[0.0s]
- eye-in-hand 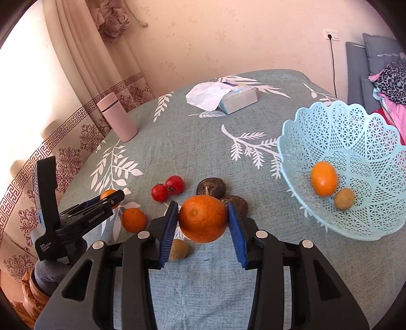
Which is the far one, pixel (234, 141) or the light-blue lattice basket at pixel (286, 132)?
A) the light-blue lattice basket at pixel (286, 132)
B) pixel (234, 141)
B) pixel (234, 141)
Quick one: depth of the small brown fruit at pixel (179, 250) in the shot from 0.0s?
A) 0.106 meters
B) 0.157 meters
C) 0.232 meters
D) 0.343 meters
B) 0.157 meters
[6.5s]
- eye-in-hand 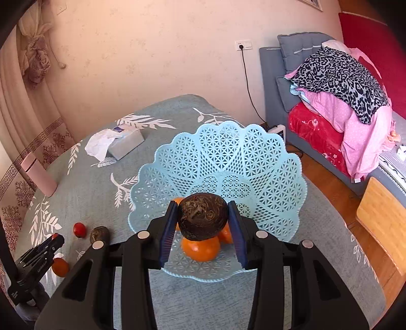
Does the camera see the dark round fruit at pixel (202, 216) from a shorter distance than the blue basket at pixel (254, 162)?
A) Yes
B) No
A) Yes
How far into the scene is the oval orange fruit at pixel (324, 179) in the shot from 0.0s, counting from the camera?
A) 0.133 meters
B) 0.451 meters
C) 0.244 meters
A) 0.133 meters
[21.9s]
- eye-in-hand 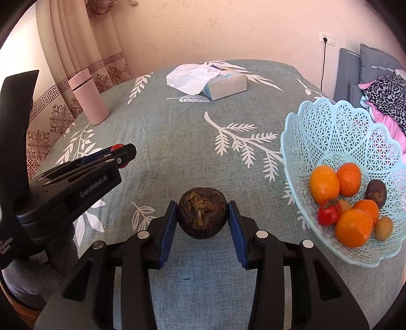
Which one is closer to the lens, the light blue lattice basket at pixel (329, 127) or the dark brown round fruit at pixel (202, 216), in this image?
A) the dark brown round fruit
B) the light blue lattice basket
A) the dark brown round fruit
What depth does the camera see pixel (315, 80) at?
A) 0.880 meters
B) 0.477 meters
A) 0.880 meters
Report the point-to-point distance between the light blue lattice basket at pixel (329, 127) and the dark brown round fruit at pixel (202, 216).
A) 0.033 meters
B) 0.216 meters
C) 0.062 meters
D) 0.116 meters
B) 0.216 meters
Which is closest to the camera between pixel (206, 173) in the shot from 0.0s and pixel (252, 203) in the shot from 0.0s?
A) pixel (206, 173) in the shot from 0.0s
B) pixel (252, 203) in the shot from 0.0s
B) pixel (252, 203) in the shot from 0.0s
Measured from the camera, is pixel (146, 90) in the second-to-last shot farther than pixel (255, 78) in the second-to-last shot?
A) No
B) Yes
A) No
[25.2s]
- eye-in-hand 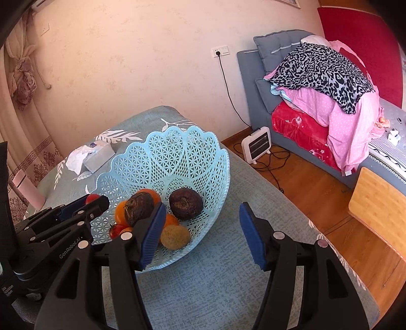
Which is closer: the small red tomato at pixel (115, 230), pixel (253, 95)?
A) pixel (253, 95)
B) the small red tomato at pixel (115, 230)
B) the small red tomato at pixel (115, 230)
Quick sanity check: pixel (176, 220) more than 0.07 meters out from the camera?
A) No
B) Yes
B) Yes
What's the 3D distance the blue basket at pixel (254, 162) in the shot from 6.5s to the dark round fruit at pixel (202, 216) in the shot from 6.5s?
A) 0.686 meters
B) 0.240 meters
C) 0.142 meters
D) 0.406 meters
C) 0.142 meters
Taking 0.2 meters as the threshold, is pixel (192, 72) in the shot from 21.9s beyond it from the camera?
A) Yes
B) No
A) Yes
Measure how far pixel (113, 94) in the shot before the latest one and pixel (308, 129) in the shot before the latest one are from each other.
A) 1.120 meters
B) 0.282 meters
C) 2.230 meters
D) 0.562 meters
D) 0.562 meters
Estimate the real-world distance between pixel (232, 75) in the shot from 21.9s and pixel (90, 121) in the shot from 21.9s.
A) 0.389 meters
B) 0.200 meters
A) 0.389 meters
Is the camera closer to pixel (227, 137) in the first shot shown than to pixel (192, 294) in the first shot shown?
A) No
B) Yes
A) No
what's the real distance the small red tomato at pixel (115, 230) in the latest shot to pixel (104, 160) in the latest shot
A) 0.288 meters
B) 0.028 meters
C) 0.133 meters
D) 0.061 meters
A) 0.288 meters
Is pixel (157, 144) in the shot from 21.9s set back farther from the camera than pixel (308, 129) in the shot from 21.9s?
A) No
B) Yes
B) Yes
